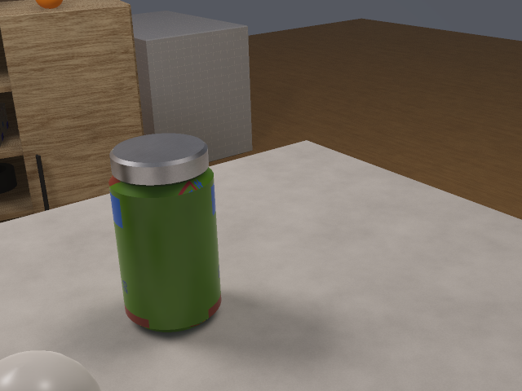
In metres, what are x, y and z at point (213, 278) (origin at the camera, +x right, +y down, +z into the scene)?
(-0.031, 0.053, 0.425)

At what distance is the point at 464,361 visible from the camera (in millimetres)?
390

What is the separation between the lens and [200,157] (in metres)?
0.393

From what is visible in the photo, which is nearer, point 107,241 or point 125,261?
point 125,261

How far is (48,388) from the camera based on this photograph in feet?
0.929

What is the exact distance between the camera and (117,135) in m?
1.606

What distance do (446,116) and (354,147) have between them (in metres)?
0.682

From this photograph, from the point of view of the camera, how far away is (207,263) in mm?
416

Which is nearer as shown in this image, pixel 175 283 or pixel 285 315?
pixel 175 283

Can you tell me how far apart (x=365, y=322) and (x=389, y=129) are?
109.86 inches

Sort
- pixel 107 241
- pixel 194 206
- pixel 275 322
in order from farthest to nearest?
pixel 107 241
pixel 275 322
pixel 194 206

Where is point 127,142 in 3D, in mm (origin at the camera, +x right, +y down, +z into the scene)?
(-83, -33, 414)

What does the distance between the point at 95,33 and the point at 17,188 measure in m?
0.488

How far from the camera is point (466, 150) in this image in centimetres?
283.3

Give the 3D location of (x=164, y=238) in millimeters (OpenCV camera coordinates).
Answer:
(-57, 25, 393)

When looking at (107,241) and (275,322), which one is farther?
(107,241)

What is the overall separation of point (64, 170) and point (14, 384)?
1358 millimetres

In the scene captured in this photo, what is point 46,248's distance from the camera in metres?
0.541

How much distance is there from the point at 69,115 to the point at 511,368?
4.368 feet

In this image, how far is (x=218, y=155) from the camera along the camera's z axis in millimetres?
2803

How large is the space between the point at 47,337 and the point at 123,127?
1224mm

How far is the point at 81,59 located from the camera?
1.508m

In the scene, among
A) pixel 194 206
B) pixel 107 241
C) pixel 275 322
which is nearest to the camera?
pixel 194 206
